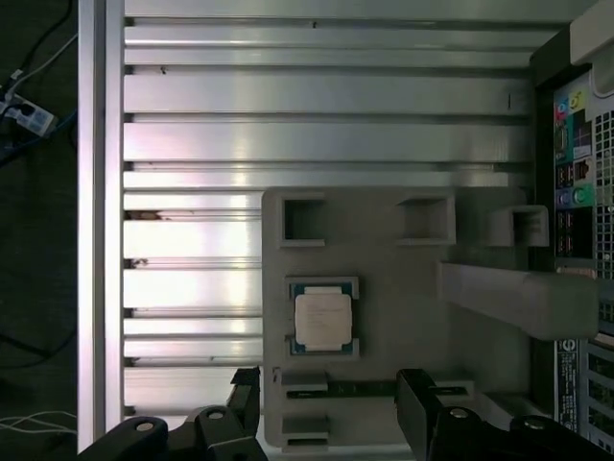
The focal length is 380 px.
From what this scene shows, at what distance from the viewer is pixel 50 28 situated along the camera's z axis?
111.8cm

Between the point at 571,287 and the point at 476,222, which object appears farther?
the point at 476,222

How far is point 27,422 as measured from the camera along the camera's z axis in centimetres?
110.9

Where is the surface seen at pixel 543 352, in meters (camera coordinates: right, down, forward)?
(0.188, 0.093, 0.298)

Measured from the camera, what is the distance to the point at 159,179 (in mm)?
308

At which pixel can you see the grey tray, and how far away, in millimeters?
(403, 287), 305 millimeters

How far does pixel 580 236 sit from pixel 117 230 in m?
0.353

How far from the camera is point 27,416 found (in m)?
1.110

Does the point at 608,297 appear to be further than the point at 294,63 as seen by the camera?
No

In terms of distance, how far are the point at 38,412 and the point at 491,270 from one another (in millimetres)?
1361

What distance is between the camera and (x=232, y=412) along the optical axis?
10.5 centimetres

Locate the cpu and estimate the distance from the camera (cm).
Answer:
[322, 321], 28.8 cm

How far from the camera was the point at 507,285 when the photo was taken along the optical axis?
203mm

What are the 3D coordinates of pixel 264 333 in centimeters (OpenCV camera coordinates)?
(-3.4, 7.8, 30.2)

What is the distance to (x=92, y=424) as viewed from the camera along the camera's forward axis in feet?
0.988

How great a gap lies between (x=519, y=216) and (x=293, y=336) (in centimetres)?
19.6

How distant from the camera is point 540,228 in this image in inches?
10.74

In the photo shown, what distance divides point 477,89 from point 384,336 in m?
0.219

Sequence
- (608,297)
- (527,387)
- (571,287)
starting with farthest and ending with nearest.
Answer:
(527,387) → (608,297) → (571,287)
